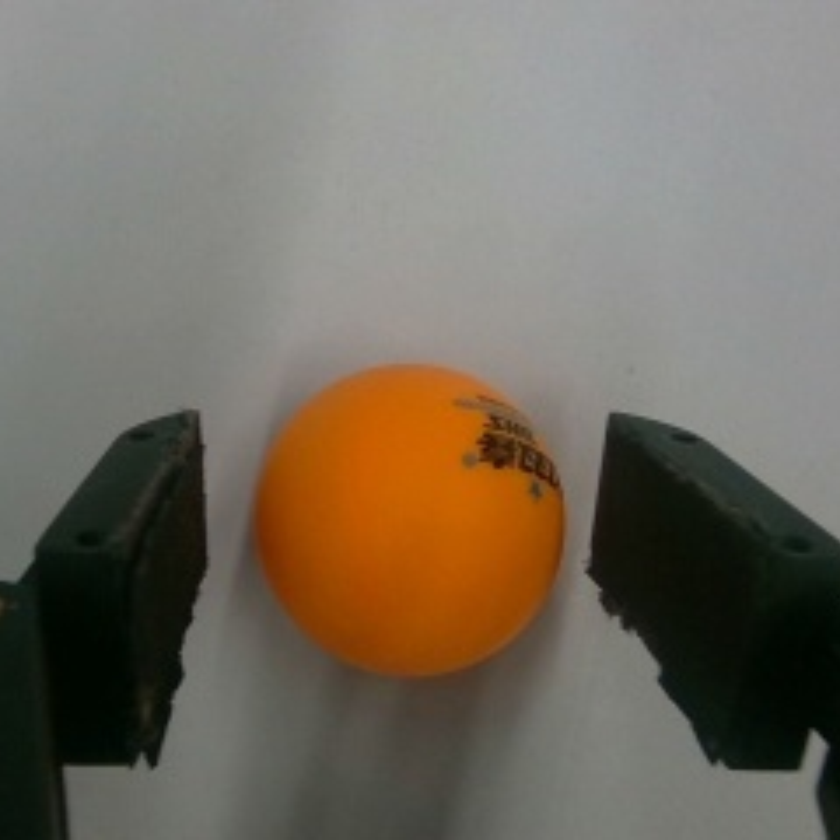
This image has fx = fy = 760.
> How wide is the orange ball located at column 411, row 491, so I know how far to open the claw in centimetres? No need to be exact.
That'd be about 4 centimeters.
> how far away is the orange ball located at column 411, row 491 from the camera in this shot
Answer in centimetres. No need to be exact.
Roughly 9 centimeters.
